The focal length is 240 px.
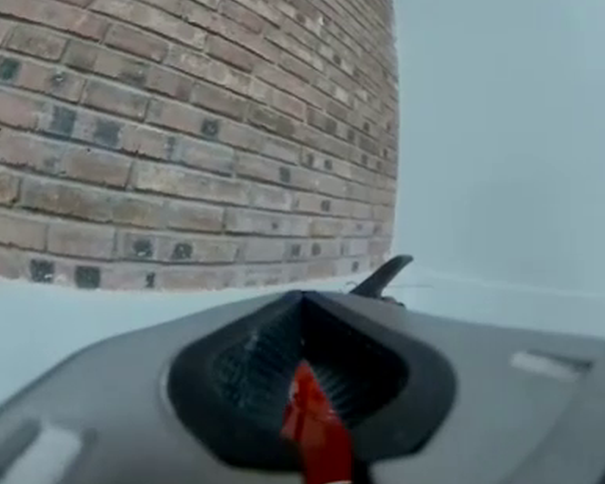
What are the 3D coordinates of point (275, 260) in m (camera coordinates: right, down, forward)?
(-0.061, 0.044, 0.545)

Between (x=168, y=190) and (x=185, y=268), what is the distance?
0.145 meters

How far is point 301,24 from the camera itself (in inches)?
17.91

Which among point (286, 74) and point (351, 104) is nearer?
point (286, 74)

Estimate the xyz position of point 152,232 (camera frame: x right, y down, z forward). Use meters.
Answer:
(-0.249, -0.005, 0.359)

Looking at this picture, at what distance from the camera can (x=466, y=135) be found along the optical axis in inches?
27.44

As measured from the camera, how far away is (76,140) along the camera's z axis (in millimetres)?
244

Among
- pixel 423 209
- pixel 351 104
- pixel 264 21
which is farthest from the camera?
pixel 423 209

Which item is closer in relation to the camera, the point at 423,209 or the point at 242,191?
the point at 242,191

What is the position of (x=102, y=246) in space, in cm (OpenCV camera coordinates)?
(-31.0, 2.5, 31.0)

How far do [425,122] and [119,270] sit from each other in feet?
3.393

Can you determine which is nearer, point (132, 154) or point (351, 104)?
point (132, 154)

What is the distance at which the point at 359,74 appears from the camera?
2.112ft

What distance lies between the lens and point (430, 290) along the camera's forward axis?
0.823 m

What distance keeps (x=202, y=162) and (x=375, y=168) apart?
0.584 metres

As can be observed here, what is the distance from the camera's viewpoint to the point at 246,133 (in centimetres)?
43.3

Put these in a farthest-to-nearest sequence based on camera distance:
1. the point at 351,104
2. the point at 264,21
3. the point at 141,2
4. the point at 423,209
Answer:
the point at 423,209, the point at 351,104, the point at 264,21, the point at 141,2

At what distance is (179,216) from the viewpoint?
384 mm

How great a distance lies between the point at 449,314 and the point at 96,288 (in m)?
0.961

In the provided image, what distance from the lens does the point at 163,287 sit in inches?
15.41

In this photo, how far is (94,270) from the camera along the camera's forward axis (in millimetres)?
308

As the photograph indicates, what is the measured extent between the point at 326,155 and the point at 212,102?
332mm

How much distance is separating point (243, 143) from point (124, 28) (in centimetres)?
31.2
